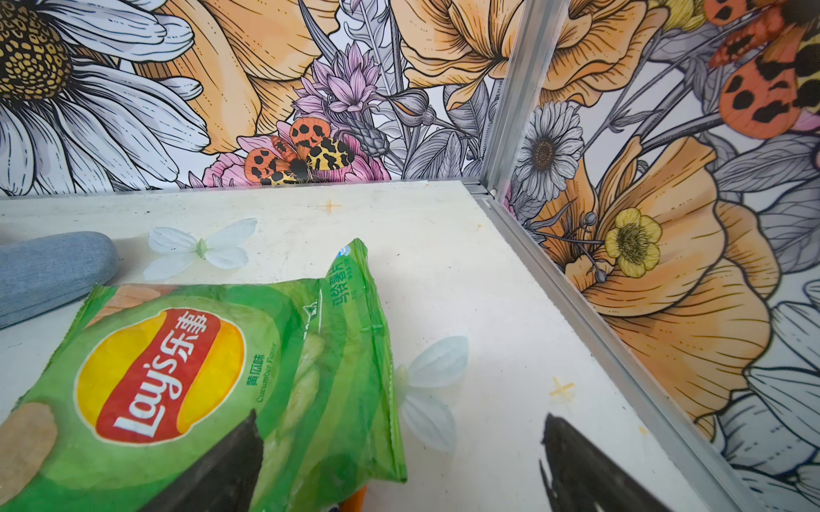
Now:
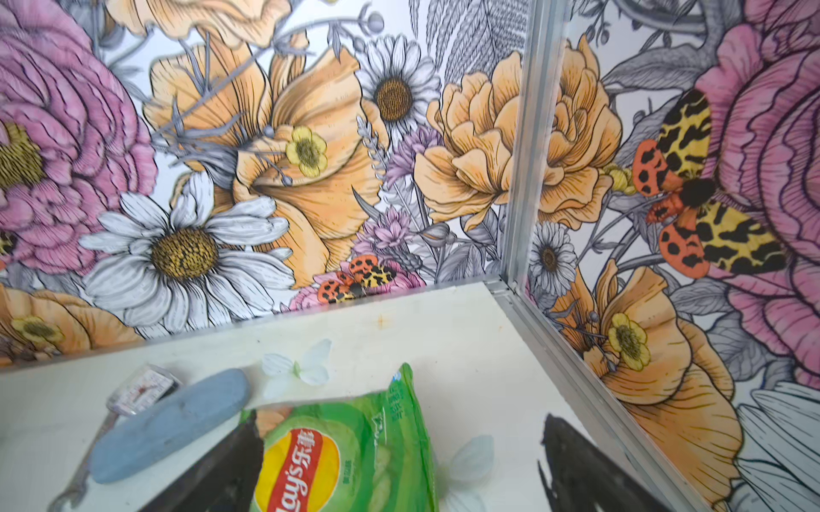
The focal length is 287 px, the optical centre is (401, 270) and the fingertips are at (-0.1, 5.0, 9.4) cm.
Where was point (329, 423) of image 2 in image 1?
[235, 307]
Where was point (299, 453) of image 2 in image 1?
[174, 340]
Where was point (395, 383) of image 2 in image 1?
[340, 259]
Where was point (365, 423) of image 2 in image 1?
[292, 311]
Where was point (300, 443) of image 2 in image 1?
[180, 327]
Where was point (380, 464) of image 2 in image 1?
[307, 356]
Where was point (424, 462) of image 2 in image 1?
[377, 352]
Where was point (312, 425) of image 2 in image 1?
[207, 307]
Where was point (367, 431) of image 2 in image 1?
[294, 320]
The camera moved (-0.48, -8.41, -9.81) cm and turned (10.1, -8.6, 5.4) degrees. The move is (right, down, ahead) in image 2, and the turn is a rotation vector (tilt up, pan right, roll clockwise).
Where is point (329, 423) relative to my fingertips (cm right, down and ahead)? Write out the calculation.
In image 1: (235, 307)
Lens distortion: small, but non-square pixels can throw off triangulation
Depth ≈ 31.5 cm
Right of the camera ≈ -7.9 cm
Down from the camera ≈ 15.6 cm
From the fingertips = (right, down, depth) − fingertips = (-7.9, 15.6, 31.5) − (-0.1, 5.0, 9.4) = (-7.8, 10.6, 22.1) cm
Is that point where the fingertips would close? no
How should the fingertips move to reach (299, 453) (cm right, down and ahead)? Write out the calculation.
In image 1: (174, 340)
Lens distortion: small
Without the rotation = (174, 340) rotated by (-10.1, 8.6, -5.4) degrees = (235, 405)
Parallax in x = 235 − 299 = -64 px
Pixels from centre = 235 − 401 = -166 px
Depth = (focal length × move right − pixels from centre × move ahead) / parallax = (287 × (-0.48) − (-166) × (-9.81)) / (-64) = (-137.76 − 1628.46) / (-64) = -1766.22 / (-64) = 27.6 cm
Right of the camera ≈ -9.9 cm
Down from the camera ≈ 16.3 cm
From the fingertips = (right, down, depth) − fingertips = (-9.9, 16.3, 27.6) − (-0.1, 5.0, 9.4) = (-9.8, 11.3, 18.2) cm
Is that point where the fingertips would close? no
